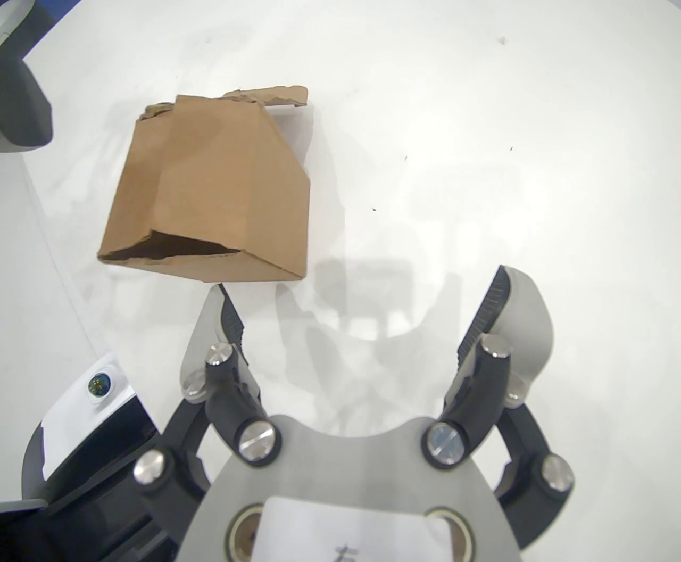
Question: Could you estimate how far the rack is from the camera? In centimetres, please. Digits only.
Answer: Not in view.

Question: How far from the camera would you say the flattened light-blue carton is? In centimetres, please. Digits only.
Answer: Not found.

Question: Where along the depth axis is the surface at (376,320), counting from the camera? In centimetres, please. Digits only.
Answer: 17.3

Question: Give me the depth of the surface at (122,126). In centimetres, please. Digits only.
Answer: 23.3

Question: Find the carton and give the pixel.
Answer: (213,197)

